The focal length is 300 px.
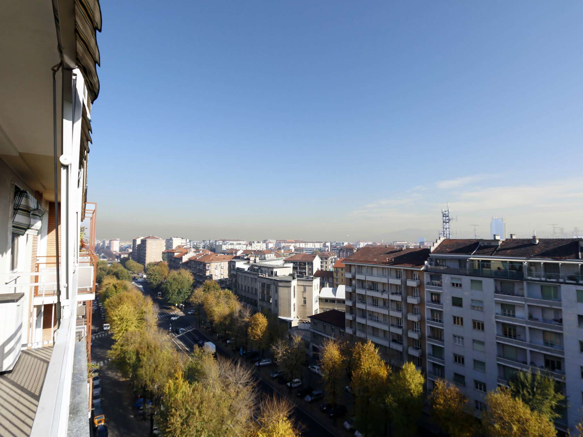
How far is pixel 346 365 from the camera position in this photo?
21295 millimetres

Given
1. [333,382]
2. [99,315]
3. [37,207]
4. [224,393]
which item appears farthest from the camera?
[99,315]

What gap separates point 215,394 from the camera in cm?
1470

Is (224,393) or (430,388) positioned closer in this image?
(224,393)

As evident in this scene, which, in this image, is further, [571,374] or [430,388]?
[430,388]

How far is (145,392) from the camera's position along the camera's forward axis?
20.6 meters

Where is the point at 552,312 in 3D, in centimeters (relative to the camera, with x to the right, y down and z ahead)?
(1481, 535, 1710)

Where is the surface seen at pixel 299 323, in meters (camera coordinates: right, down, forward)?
(0.91, 12.52, 35.81)

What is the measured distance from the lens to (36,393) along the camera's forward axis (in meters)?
3.22

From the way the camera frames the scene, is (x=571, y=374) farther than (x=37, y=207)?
Yes

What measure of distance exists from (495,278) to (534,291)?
6.61ft

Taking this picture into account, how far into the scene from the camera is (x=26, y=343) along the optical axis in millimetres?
5031

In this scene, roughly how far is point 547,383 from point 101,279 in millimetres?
68958

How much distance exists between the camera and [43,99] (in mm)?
2541

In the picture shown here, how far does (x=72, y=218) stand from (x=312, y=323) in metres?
30.9

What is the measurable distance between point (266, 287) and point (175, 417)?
27833 millimetres

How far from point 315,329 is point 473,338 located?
578 inches

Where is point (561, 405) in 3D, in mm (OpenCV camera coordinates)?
(13752, 9555, 15353)

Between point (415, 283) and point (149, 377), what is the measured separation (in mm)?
19814

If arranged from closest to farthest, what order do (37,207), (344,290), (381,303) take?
1. (37,207)
2. (381,303)
3. (344,290)

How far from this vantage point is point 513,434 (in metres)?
12.2

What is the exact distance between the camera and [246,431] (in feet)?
42.8

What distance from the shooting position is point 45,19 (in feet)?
5.43
